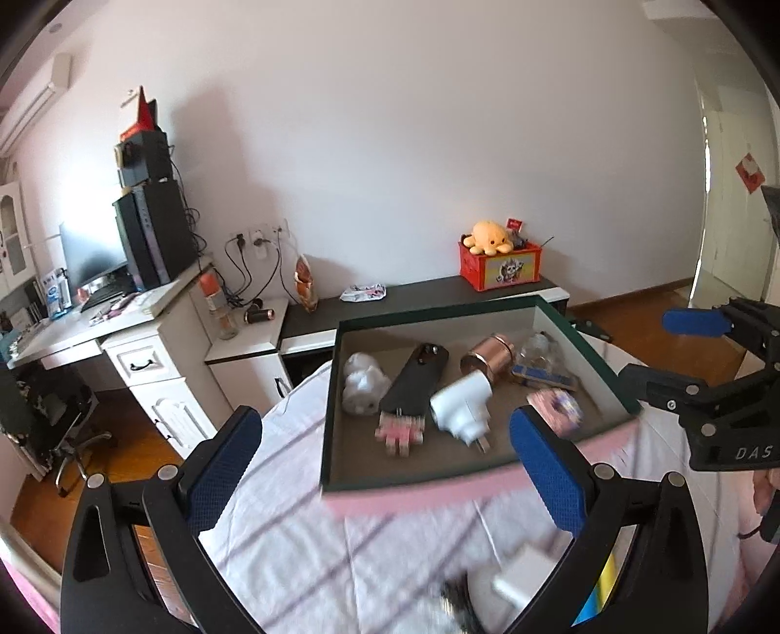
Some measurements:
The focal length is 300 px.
### If the flat blue box at 543,375 stays put, which way does the long black case at 414,385 go to reach it, right or left?
right

### Which is it for the red box at 499,266 to reach the flat blue box at 543,375: farther from the camera, or closer to it?
closer

### The long black case at 414,385 is the target. Does the orange plush toy need to go farther from the camera or closer to it to reach it? Answer with one word.
closer

### Tell me if the orange plush toy is up or down from the copper-coloured tin at 487,353 in this photo.
up

### From the camera's view, to reach the orange plush toy, which way must the white figurine travel horizontally?
right

### in the photo, does the white plug adapter have to go down or up to get to the orange plush toy?
up

### I'm trying to figure out the layout here. Is the red box at 499,266 on the left or the right of the white figurine in the photo?
right

